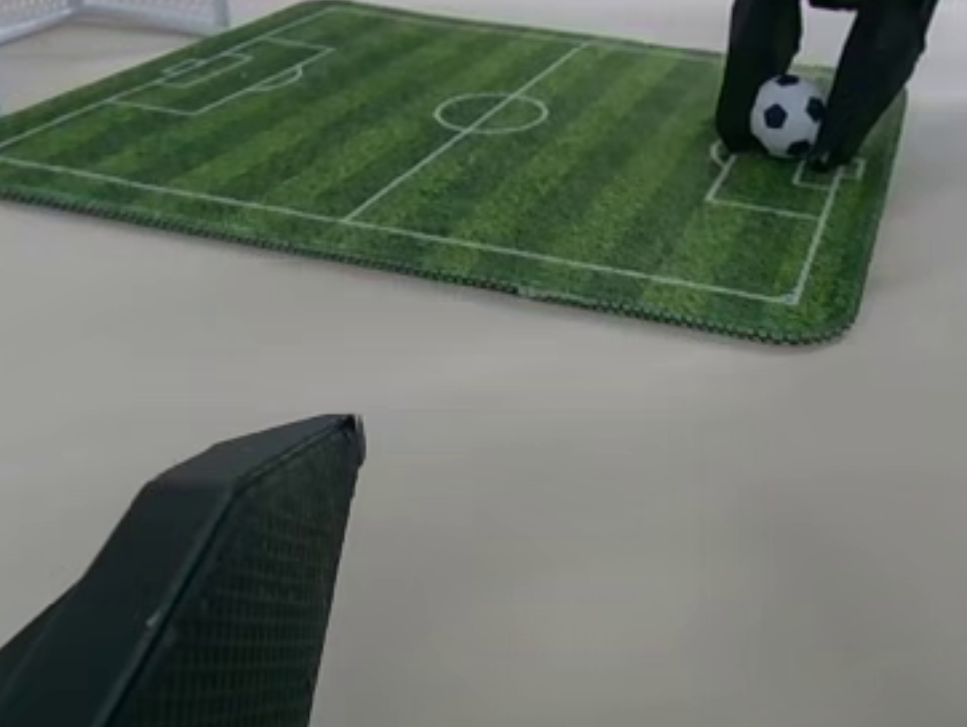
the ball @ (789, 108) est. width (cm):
2
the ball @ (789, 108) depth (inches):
11
